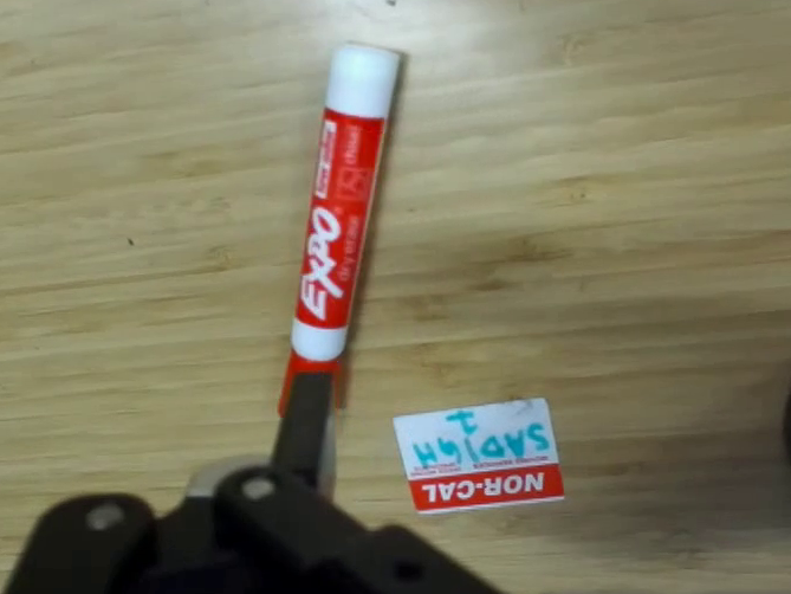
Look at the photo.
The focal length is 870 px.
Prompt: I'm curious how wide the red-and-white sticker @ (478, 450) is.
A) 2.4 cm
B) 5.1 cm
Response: B

